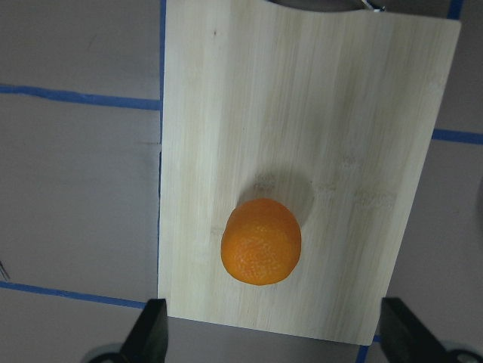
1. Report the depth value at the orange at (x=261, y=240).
26.1 centimeters, roughly.
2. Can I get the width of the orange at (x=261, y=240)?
6.2 centimeters or so.
